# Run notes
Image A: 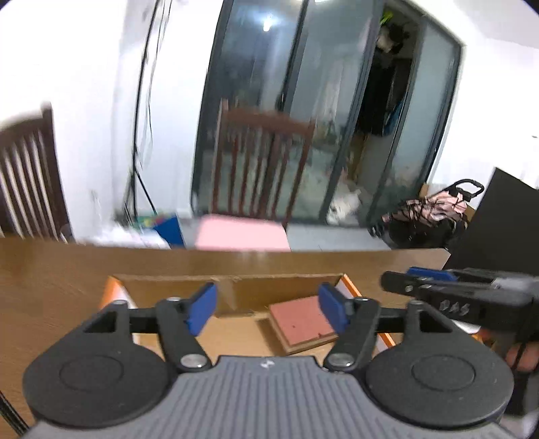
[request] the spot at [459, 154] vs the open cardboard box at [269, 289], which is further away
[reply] The spot at [459, 154]
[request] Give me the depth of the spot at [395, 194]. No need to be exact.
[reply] Around 240 cm
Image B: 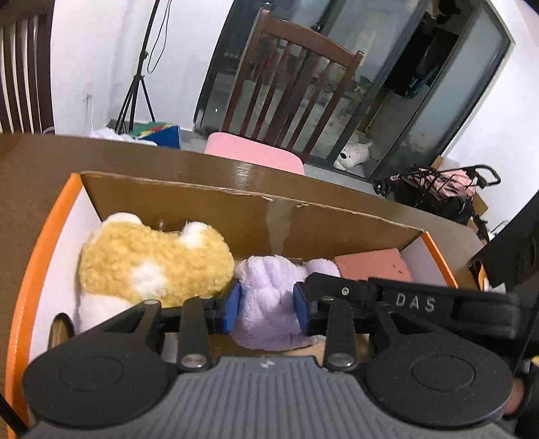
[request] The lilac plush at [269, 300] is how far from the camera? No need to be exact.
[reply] Around 14 cm
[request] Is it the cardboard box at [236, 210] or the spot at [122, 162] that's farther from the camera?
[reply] The spot at [122, 162]
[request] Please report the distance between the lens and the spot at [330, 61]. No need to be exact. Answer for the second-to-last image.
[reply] Around 159 cm
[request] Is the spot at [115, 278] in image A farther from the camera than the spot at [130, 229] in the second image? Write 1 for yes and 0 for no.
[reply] 1
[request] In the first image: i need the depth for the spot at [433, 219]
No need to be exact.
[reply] Around 166 cm
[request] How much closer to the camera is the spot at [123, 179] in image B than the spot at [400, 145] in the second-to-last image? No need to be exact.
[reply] 195 cm
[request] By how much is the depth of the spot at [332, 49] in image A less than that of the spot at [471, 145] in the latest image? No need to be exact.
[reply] 35 cm
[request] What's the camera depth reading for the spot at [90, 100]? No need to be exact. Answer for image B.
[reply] Around 93 cm
